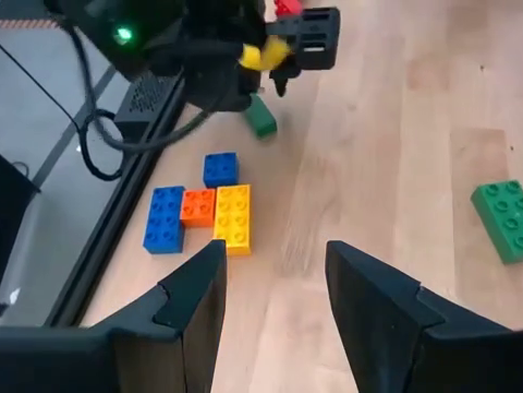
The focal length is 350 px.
Prompt: Which direction, left or right, should a viewer glance to move from the green two-by-four brick near (520, 235) over to the yellow block near (232, 223) in this picture?
Response: left

Prompt: In this photo, which edge of the yellow block near (232, 223) faces toward the green two-by-four brick near (520, 235): left or right?
Response: right

Prompt: If a second camera were placed far out along the first camera's view direction, facing back at it, which object would it see as more distant, the green block near (258, 115) or the green two-by-four brick near (520, 235)?
Response: the green two-by-four brick

Prompt: Suppose the image is a map with north at the top. Is the green block near (258, 115) north of the green two-by-four brick near (520, 235)?
Response: yes

Prompt: Moving at the same steady speed straight from the camera, which could the gripper reach first, the green two-by-four brick near (520, 235) or the green block near (258, 115)?
Response: the green two-by-four brick

